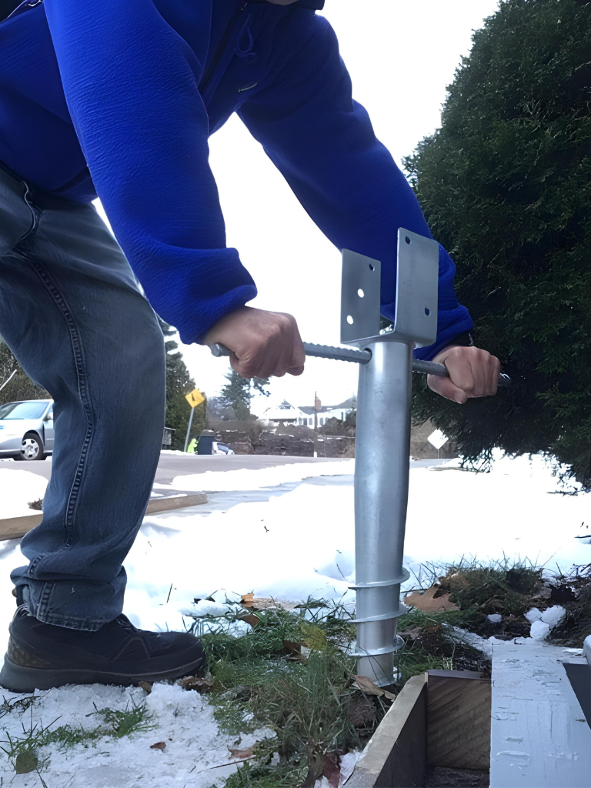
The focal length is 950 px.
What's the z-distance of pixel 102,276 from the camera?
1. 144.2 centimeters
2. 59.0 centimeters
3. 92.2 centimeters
1. 144.2 centimeters
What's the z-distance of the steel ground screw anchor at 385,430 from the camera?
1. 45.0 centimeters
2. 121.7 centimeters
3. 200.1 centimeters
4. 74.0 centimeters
2. 121.7 centimeters
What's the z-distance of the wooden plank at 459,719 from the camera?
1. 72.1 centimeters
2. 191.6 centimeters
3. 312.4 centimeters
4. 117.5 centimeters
4. 117.5 centimeters
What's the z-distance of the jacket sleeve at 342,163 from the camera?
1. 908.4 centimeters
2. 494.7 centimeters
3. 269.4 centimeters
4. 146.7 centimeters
4. 146.7 centimeters
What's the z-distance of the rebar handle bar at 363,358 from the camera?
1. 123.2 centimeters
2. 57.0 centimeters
1. 123.2 centimeters
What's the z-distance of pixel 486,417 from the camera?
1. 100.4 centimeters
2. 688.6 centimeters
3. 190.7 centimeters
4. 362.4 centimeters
3. 190.7 centimeters
